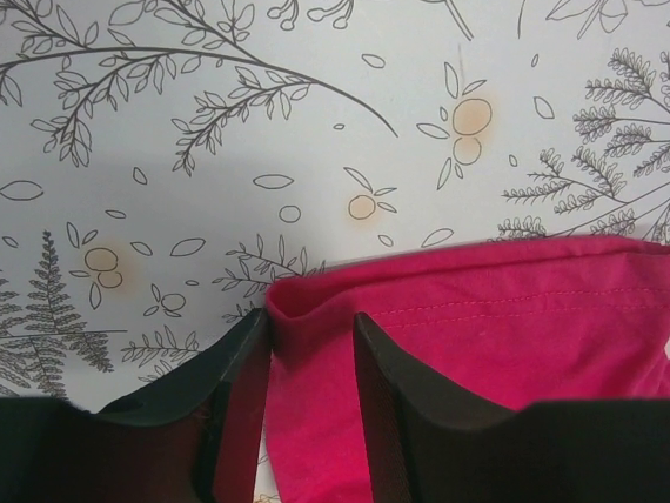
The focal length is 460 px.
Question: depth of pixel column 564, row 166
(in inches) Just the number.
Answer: 6.2

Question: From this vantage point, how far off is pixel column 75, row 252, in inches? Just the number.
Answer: 5.0

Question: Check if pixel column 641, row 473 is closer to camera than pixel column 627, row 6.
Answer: Yes

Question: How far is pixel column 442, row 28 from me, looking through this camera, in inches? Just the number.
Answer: 5.1

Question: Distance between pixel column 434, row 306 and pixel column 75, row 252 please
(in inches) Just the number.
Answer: 4.5

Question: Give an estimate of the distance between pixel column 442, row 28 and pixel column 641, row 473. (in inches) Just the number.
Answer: 4.9

